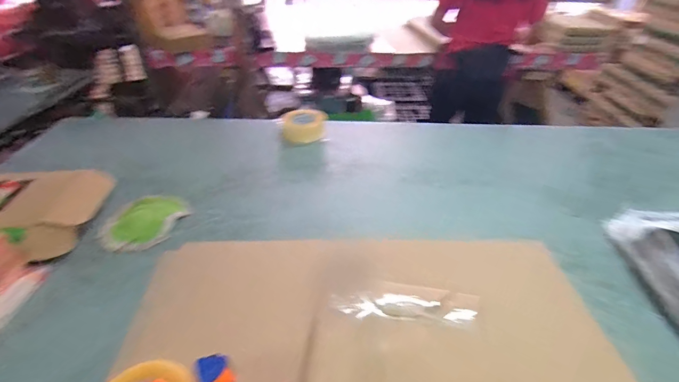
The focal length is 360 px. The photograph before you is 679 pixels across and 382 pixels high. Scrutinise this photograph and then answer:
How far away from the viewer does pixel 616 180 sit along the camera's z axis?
1013 mm

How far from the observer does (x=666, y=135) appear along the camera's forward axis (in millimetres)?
1159

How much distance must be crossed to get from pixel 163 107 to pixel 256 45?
0.677m

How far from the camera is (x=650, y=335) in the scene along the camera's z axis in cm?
58.7

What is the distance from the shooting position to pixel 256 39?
203.2 cm

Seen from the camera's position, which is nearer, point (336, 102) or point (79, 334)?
point (79, 334)

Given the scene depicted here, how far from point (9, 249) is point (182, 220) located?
293mm

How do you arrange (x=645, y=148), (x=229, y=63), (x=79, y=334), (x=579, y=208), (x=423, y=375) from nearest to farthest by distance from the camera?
(x=423, y=375) → (x=79, y=334) → (x=579, y=208) → (x=645, y=148) → (x=229, y=63)

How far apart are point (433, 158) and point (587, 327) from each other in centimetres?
60.2

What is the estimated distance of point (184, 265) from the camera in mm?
713

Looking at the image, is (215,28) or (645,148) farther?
(215,28)

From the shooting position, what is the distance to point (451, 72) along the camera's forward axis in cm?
196.1

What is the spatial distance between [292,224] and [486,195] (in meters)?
0.521

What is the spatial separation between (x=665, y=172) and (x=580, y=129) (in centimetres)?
26.5

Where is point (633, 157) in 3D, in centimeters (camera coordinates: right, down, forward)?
(89.9, -10.3, 108.4)

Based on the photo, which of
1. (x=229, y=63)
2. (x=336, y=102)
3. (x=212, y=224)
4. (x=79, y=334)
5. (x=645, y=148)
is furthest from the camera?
(x=336, y=102)

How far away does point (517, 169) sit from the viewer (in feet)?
3.339

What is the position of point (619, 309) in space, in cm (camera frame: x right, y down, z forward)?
(49.5, 21.0, 62.9)

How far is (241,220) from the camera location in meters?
0.822

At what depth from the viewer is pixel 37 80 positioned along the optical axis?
1.952 m

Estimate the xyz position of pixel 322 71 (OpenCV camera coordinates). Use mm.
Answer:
(-119, -817, 2436)

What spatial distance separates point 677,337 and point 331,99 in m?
1.977
